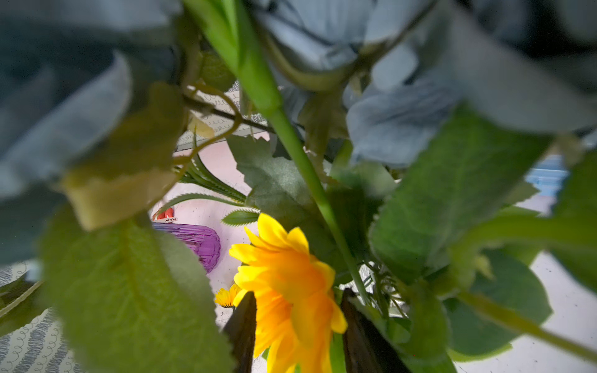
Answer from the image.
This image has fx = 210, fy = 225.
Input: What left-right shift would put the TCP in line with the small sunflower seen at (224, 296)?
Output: Left by 136 millimeters
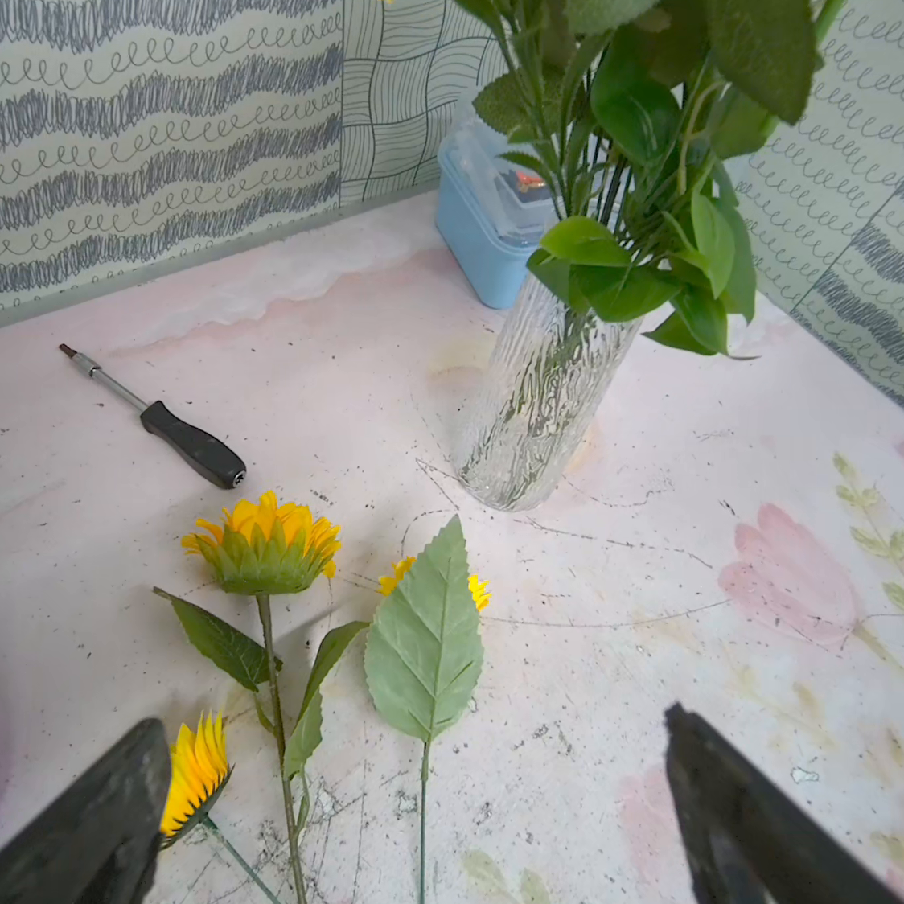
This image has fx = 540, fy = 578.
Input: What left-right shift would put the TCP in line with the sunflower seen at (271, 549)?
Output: Left by 84 millimeters
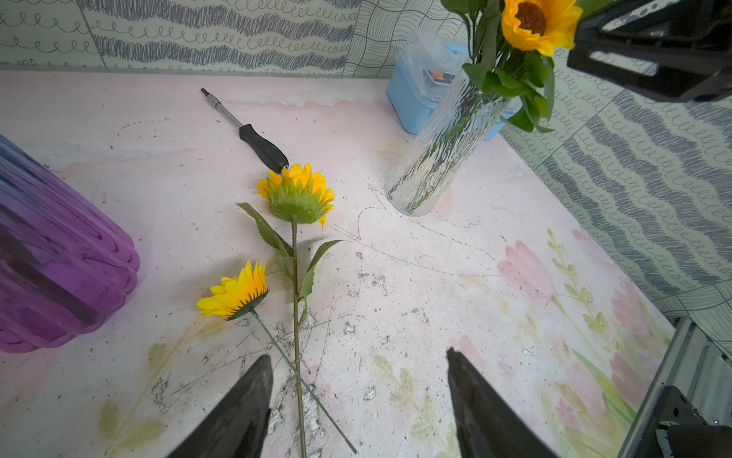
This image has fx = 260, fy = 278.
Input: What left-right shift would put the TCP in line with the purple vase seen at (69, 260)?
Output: Left by 200 millimeters
